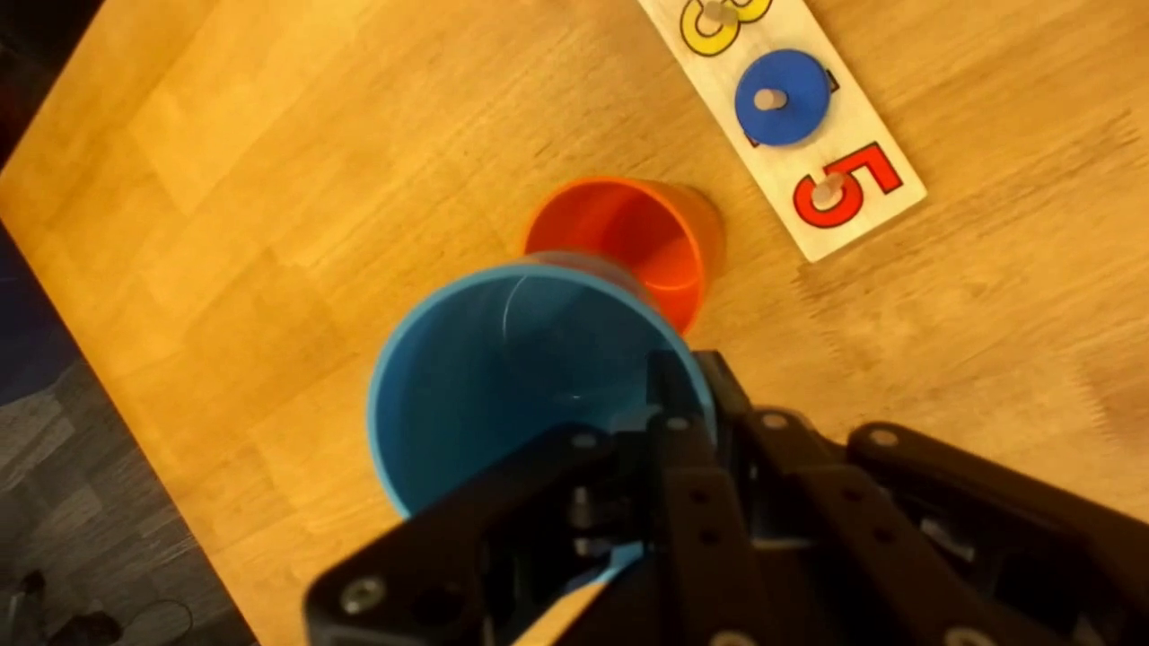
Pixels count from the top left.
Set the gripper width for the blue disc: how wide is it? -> Around 3.7 centimeters
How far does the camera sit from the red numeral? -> Around 27.3 centimeters
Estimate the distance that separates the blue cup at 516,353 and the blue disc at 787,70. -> Around 16.2 centimeters
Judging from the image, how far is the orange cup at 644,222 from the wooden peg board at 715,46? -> Around 8.3 centimeters
